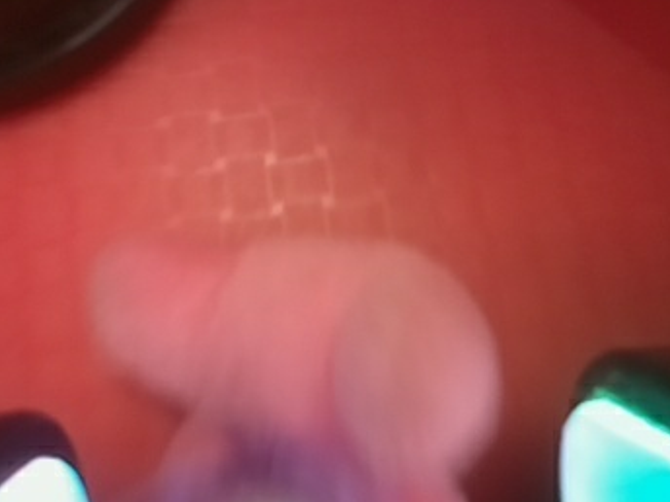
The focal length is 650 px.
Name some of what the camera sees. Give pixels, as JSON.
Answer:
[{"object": "bunny", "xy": [298, 429]}]

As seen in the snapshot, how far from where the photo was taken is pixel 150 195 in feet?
0.360

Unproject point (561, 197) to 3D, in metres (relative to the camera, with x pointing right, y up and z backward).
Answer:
(0.041, 0.010, -0.115)

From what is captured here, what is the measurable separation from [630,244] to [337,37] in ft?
0.212

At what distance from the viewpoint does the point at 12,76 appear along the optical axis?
0.108 metres

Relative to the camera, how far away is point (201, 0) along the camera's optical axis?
0.375 ft

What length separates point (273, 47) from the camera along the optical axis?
114 mm

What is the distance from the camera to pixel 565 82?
0.117 meters

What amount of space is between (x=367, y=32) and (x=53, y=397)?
3.27 inches

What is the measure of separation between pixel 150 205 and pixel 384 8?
0.055 metres

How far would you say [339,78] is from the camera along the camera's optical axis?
0.114 m

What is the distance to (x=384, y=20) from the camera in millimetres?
116

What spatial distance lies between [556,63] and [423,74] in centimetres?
2.5

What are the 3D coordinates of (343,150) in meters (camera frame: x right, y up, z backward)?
(0.002, 0.018, -0.113)

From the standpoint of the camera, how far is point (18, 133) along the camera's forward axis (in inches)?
4.31
